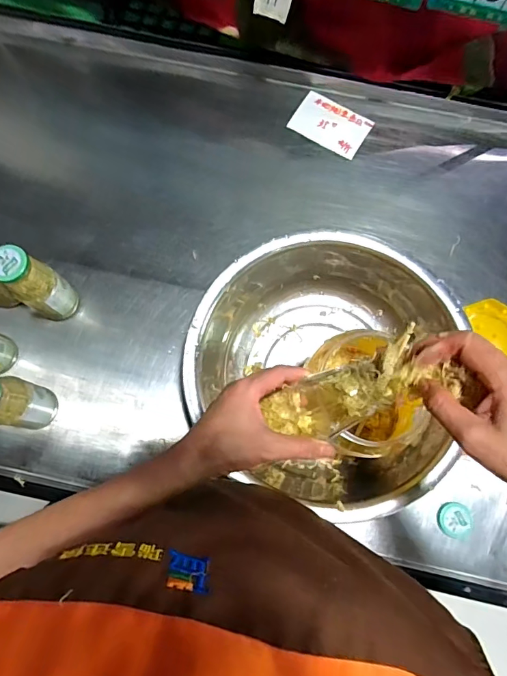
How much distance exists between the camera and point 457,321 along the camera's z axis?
58.7cm

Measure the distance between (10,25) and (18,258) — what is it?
58.5 cm

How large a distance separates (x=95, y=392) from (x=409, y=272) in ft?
1.705

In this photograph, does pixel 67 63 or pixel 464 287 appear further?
pixel 67 63

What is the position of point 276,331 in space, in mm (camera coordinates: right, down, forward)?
(38, -11, 711)

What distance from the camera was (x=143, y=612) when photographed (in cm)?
18.7

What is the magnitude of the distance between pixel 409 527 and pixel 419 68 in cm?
73.8

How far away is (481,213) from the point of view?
0.742 m

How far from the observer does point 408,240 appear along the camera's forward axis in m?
0.739

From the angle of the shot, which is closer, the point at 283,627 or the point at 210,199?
the point at 283,627

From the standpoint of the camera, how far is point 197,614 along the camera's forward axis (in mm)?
194

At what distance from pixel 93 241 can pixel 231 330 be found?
30.9cm

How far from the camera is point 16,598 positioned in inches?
7.36

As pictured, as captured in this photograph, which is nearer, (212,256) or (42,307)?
(42,307)

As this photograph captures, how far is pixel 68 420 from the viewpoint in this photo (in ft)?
2.225

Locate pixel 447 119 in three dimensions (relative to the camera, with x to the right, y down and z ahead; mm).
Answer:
(351, -395, 770)

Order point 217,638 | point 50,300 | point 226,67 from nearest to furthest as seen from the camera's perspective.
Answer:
point 217,638 → point 50,300 → point 226,67

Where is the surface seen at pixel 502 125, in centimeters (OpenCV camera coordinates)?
(44.2, -37.7, 75.7)

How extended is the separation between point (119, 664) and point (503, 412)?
0.861 feet

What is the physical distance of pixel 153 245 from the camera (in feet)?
2.442

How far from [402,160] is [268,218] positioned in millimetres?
265

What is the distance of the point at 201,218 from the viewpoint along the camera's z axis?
2.469ft

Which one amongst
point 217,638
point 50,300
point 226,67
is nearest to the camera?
point 217,638
